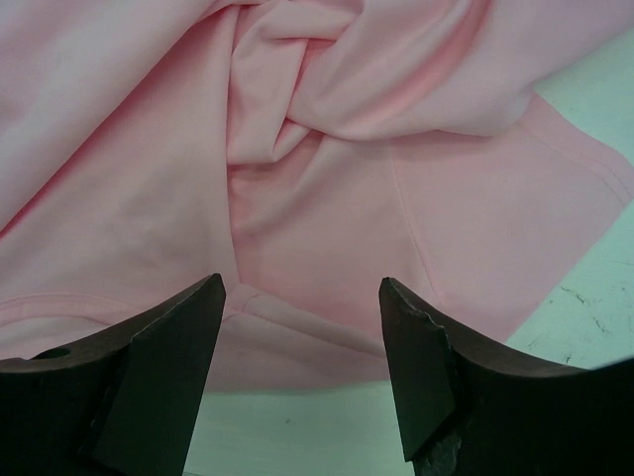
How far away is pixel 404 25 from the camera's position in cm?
21.3

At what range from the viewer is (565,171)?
0.215 meters

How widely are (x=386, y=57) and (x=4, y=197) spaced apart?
0.221 m

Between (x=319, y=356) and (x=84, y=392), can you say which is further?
(x=319, y=356)

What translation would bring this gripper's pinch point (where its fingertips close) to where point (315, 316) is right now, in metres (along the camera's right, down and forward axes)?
(0.005, 0.023, 0.064)

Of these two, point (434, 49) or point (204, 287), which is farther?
point (434, 49)

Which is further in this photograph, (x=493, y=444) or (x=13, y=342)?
(x=13, y=342)

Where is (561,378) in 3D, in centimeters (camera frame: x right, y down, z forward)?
(2.8, 1.5, 4.4)

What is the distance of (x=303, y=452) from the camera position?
21.9cm

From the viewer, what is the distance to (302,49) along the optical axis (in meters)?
0.217

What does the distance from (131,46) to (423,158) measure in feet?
0.545

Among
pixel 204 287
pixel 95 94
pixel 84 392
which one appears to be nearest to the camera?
pixel 84 392

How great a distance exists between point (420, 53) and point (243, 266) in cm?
15.5

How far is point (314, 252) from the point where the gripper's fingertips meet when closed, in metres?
0.069

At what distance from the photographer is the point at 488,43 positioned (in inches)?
8.09

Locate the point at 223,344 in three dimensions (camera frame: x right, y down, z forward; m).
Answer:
(-0.052, 0.056, 0.215)

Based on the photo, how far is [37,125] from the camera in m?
0.201

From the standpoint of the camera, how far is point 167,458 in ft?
0.325

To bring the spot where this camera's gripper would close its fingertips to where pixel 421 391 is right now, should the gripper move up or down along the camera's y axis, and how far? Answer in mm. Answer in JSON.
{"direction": "down", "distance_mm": 21}

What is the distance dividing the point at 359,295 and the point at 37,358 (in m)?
0.162

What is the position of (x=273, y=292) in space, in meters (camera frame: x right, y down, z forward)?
(-0.024, 0.027, 0.218)

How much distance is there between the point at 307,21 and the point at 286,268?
0.138 meters

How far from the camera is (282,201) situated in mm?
218

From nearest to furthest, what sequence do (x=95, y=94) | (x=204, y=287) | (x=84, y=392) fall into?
(x=84, y=392), (x=204, y=287), (x=95, y=94)

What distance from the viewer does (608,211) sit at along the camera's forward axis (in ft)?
0.706

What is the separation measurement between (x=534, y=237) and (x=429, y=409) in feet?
0.530

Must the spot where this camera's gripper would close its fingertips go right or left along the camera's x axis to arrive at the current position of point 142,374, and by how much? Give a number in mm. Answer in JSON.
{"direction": "left", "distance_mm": 31}
